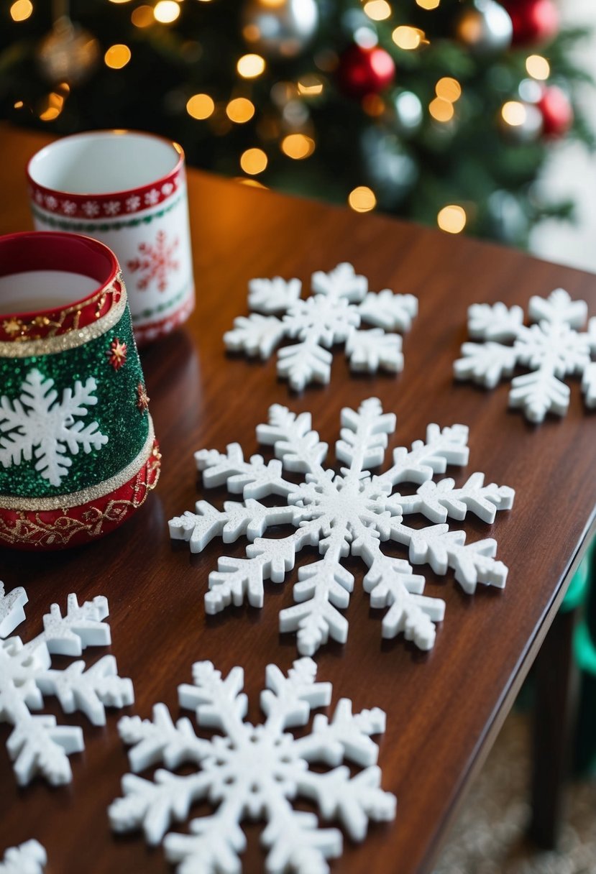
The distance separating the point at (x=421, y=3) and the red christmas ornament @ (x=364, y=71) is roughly 0.17 metres.
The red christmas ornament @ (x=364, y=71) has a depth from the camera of 1.43 metres.
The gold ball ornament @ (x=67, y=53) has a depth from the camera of 1.36 metres.
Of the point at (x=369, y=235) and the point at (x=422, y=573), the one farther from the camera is the point at (x=369, y=235).
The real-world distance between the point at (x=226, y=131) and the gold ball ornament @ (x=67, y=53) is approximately 0.26 metres.
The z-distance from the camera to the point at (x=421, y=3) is 1.55 metres.
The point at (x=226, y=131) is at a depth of 1.59 metres.
